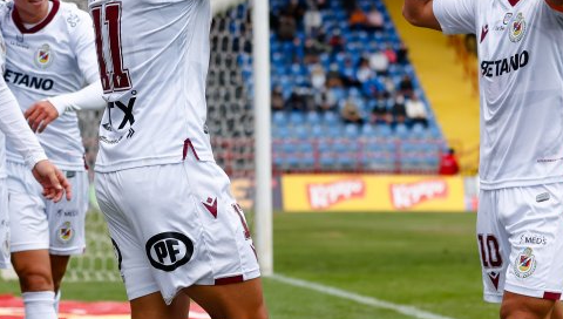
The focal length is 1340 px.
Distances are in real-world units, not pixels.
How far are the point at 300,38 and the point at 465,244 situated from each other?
64.2 feet

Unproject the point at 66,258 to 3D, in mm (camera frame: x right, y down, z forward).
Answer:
(-1137, 523, 7056)

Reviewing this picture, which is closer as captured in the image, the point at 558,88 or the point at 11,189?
the point at 558,88

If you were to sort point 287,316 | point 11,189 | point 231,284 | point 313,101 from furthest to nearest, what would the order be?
point 313,101 > point 287,316 > point 11,189 > point 231,284

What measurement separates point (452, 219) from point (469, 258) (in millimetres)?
9082

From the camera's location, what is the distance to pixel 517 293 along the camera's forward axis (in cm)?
475

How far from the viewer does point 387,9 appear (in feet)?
133

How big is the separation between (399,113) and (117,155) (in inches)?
1238

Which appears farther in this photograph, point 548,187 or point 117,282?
point 117,282

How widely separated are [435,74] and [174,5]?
114ft

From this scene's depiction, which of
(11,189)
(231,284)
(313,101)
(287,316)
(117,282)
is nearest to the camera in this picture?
(231,284)

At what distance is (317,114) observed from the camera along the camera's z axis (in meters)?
35.0

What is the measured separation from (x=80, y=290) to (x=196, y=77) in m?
8.77

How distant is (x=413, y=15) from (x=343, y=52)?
3284cm

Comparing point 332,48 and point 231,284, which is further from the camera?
point 332,48

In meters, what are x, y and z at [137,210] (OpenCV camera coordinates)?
(-0.47, 0.17, 4.38)

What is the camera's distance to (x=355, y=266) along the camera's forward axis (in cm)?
1575

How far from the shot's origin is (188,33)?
14.7 ft

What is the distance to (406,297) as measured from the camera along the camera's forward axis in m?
12.4

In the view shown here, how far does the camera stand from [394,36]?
39.5m

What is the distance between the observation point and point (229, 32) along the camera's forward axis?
1682cm

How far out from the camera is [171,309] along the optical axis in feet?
15.1

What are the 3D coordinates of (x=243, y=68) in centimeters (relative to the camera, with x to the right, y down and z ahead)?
(-50, -119, 1756)
